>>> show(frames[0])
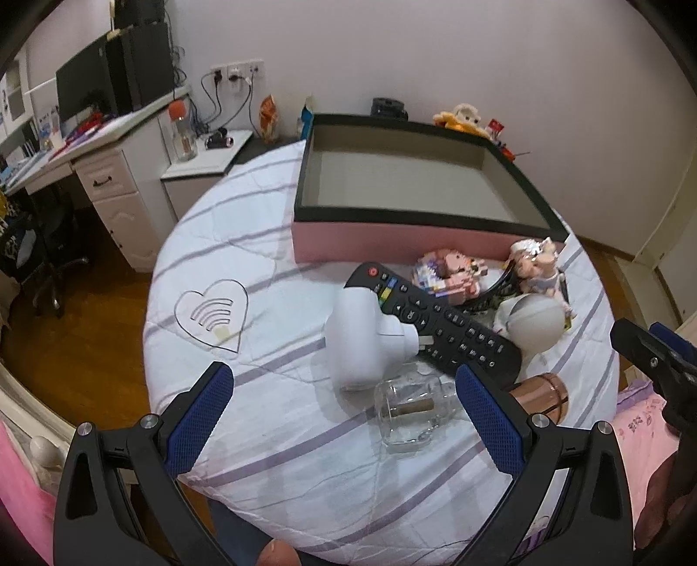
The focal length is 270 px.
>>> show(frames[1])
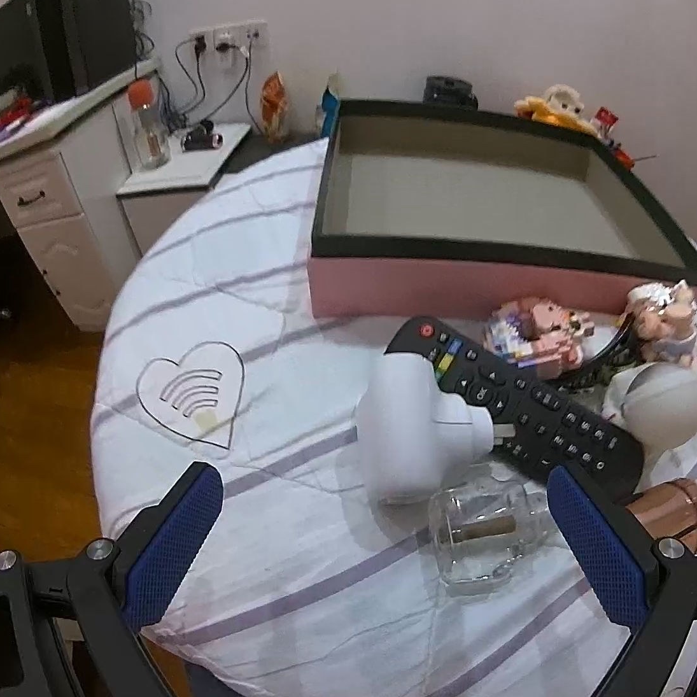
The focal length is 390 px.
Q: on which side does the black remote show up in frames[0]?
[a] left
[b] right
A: [b]
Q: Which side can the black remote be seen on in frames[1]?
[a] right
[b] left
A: [a]
